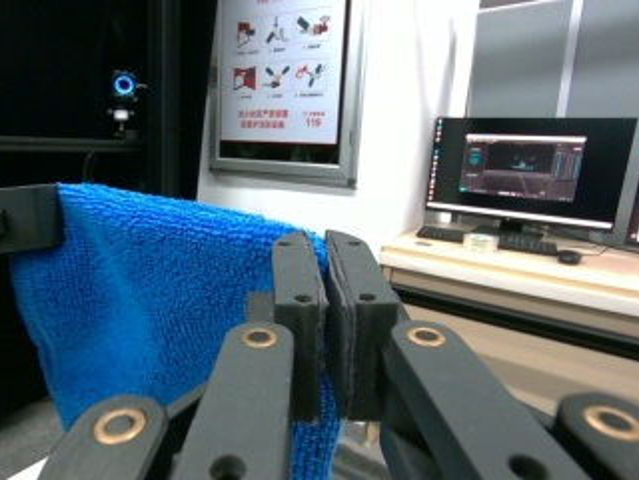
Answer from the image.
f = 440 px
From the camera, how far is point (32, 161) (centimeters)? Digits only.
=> 118.7
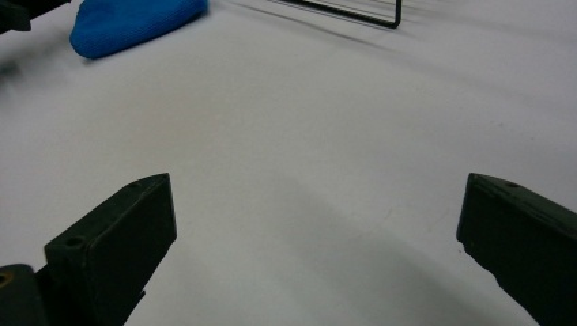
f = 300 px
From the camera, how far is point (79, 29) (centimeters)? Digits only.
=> 32.1
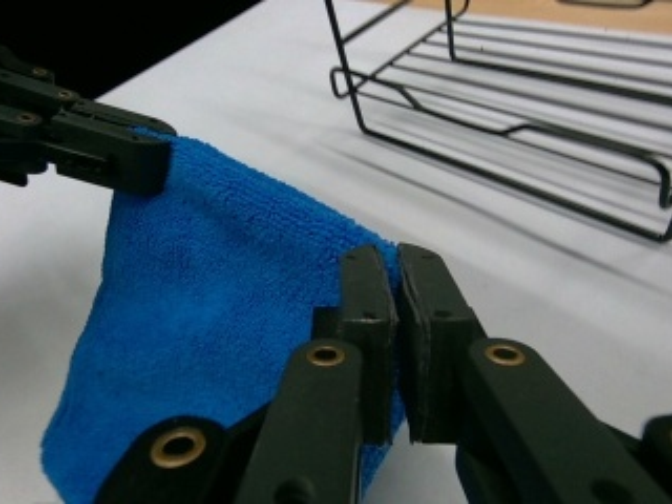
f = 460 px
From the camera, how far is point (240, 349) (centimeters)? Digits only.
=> 16.3
